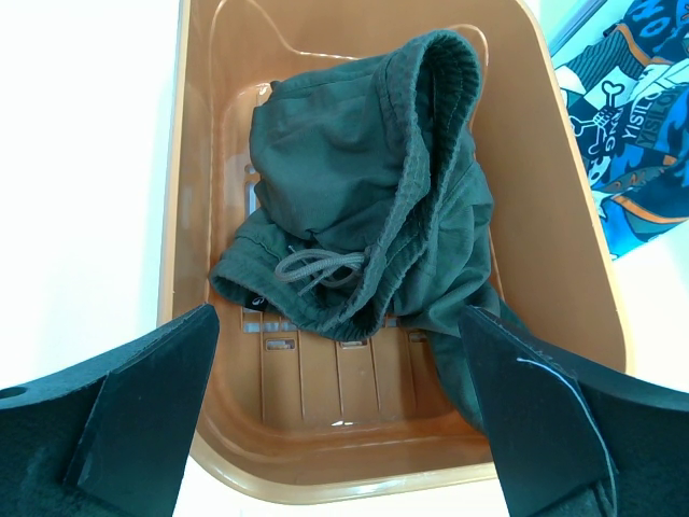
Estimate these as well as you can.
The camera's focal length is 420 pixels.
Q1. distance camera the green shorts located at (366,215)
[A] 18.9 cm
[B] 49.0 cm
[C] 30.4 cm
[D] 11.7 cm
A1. [C] 30.4 cm

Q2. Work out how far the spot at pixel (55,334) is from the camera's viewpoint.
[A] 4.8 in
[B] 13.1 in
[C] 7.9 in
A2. [B] 13.1 in

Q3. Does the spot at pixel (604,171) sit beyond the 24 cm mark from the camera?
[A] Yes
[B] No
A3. [A] Yes

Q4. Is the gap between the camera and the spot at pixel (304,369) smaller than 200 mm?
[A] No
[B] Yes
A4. [A] No

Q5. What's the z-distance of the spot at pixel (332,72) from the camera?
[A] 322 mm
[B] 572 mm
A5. [A] 322 mm

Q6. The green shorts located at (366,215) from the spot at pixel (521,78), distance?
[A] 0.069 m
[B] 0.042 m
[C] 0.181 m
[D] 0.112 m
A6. [C] 0.181 m

